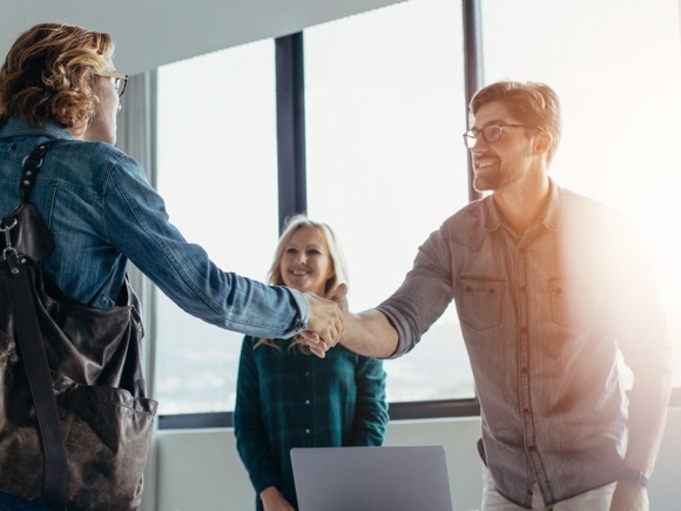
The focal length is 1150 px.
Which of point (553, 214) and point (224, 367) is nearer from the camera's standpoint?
point (553, 214)

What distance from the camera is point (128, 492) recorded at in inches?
62.6

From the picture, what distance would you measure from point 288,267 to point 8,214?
70.9 inches

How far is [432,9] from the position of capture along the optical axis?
5.03 meters

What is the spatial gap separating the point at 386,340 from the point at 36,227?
3.67 feet

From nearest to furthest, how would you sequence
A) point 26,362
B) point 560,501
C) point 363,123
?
point 26,362 < point 560,501 < point 363,123

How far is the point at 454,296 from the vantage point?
2.70 meters

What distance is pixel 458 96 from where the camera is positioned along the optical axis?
4.88 m

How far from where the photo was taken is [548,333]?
2513 millimetres

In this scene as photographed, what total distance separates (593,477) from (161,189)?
374cm

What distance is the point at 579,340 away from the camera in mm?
2516

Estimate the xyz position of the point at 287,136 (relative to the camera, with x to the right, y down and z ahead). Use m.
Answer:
(-0.25, -0.55, 5.38)

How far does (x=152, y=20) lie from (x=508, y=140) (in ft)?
7.68

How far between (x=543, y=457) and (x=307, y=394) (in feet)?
3.26

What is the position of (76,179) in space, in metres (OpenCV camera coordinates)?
(-0.38, -0.11, 1.66)

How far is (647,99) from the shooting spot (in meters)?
4.35

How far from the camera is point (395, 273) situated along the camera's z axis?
5.01 metres

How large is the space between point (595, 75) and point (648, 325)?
2.17 m

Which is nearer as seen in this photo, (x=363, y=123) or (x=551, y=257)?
(x=551, y=257)

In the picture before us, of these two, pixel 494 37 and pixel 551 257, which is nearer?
pixel 551 257

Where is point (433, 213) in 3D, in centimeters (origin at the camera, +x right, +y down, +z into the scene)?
(39, -18, 492)

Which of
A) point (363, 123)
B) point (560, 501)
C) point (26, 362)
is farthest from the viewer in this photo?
point (363, 123)

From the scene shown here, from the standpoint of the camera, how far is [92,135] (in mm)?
1887
